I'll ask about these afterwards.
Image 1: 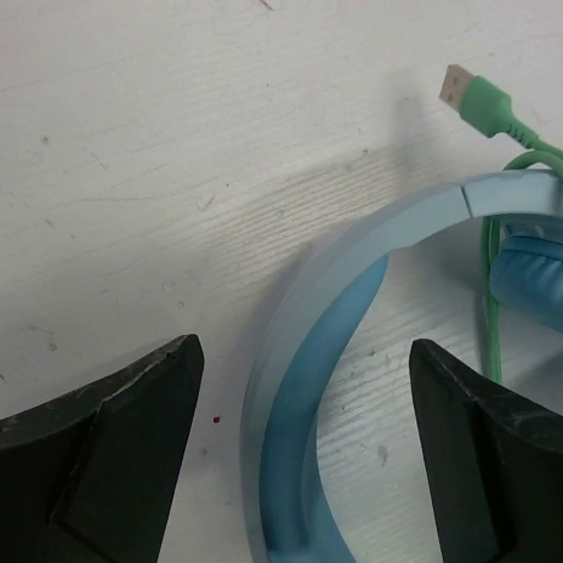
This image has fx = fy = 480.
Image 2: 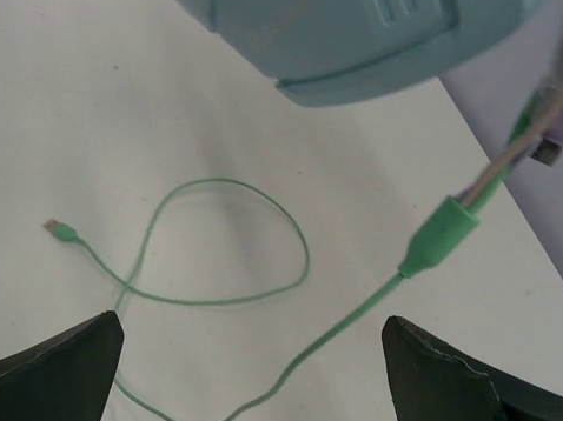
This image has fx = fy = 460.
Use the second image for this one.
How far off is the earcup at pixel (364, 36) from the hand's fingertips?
About 0.10 metres.
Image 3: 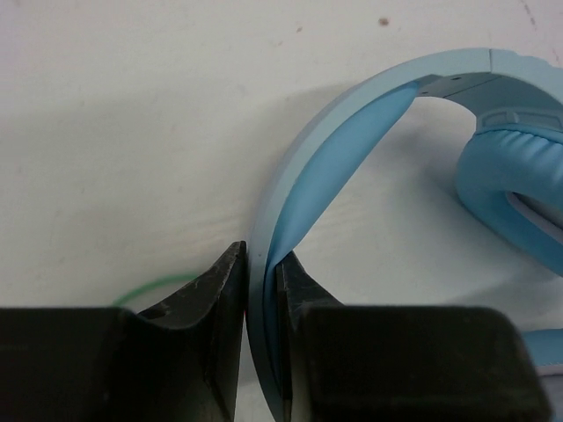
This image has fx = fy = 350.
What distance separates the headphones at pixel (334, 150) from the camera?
About 0.12 metres.
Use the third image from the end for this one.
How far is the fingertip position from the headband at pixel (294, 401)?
About 0.02 metres.
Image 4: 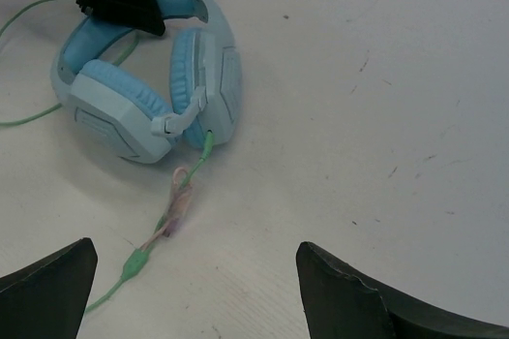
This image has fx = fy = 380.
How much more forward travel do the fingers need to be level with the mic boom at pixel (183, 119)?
About 0.16 metres.
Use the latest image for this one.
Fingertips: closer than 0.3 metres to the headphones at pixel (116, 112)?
Yes.
